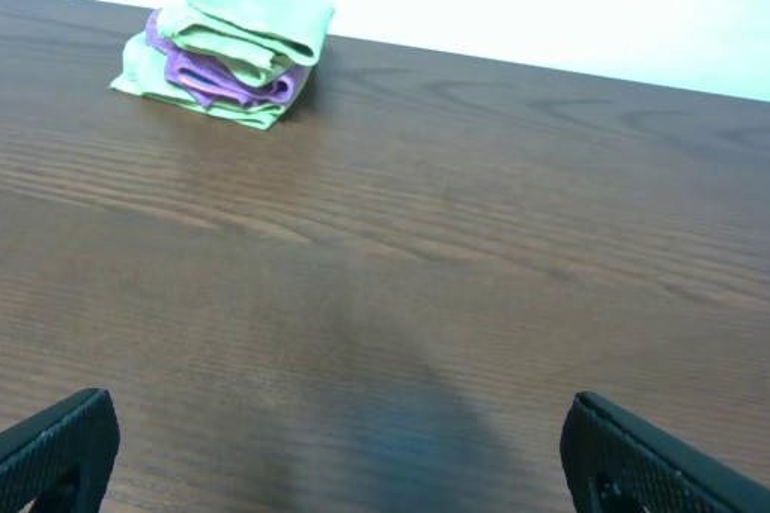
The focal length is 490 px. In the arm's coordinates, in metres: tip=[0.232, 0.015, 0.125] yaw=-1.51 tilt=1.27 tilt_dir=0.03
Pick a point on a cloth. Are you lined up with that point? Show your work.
Cloth: pixel (197, 71)
Going straight down, the gripper lands: below the picture
Error right in the picture ≈ -0.101 m
Error up in the picture ≈ 0.322 m
Picture right, in the arm's axes = (cos(yaw), sin(yaw)) = (cos(-1.51), sin(-1.51)) = (0.061, -0.998)
Picture up, in the arm's axes = (-sin(yaw), cos(yaw)) = (0.998, 0.061)
Move = error right × picture right + error up × picture up = -0.101 × (0.061, -0.998) + 0.322 × (0.998, 0.061) = (0.315, 0.120) m
Goal = tip + move = (0.232, 0.015) + (0.315, 0.120) = (0.547, 0.135) m
Length of the move = √(0.315² + 0.120²) = 0.337 m
Lined up (within 0.02 m)? 0.337 ≥ 0.02, so no
